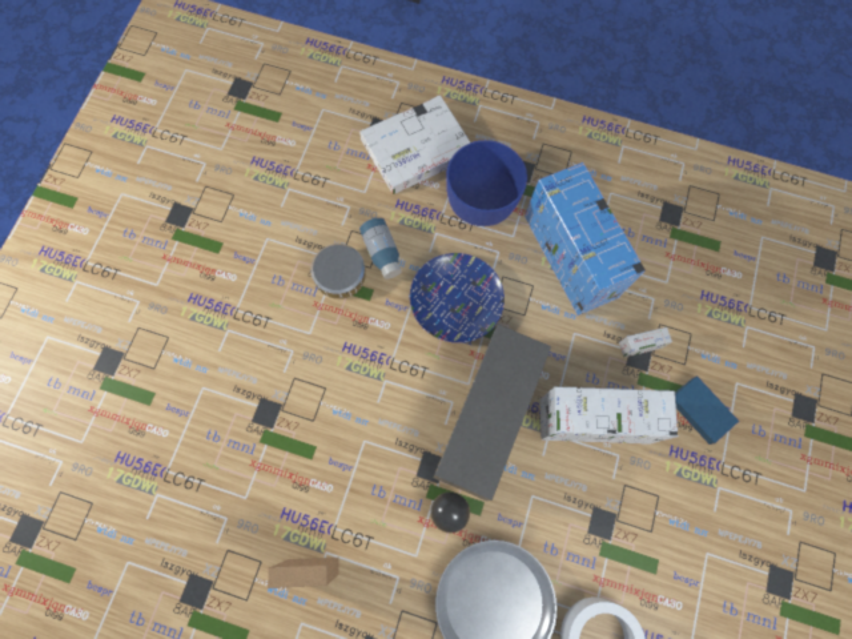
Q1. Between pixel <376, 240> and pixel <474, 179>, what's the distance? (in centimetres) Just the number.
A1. 22

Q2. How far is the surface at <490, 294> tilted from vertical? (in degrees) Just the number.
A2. 64

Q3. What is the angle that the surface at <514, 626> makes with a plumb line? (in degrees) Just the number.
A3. 90

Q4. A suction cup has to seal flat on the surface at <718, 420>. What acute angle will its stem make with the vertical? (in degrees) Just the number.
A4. 0

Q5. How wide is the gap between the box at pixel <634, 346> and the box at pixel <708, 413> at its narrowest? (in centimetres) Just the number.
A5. 6

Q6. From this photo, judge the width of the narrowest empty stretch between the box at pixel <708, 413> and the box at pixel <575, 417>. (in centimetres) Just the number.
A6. 3

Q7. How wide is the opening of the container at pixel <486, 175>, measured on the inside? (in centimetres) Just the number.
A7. 12

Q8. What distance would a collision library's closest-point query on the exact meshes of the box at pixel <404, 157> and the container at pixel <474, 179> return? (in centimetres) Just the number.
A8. 1

